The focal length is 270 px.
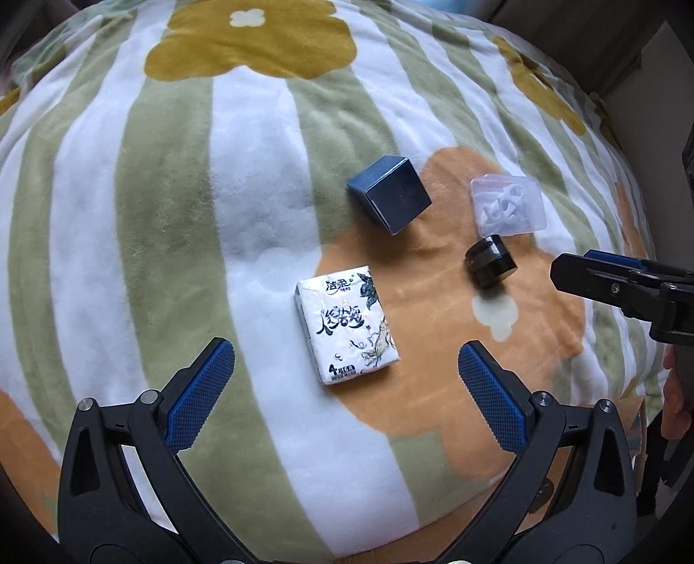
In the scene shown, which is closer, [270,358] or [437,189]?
[270,358]

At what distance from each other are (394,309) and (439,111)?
0.205m

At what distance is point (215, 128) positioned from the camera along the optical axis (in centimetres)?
15.8

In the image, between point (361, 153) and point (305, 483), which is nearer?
point (305, 483)

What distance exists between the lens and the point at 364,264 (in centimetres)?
17.3

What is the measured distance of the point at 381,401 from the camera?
149 mm

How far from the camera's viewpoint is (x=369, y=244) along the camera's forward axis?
0.177 meters

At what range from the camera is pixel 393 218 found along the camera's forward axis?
16.6 cm

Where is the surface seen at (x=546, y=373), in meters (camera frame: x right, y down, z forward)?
(0.182, 0.089, 0.178)

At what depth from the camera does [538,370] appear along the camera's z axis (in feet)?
0.579

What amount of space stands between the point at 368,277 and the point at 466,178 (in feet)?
0.452

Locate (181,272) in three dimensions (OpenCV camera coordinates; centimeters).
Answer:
(-10.0, -0.2, 13.9)

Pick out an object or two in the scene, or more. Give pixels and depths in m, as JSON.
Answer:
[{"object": "striped floral blanket", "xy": [130, 217], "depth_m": 0.131}, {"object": "white tissue pack", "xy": [345, 322], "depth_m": 0.142}, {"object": "black jar", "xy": [490, 260], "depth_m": 0.177}, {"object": "dark blue cube box", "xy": [387, 193], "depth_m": 0.162}]

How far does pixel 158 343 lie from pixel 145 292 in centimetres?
3.2

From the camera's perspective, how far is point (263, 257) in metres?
0.156

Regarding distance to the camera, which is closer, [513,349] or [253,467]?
[253,467]

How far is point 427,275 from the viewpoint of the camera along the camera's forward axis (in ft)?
0.592
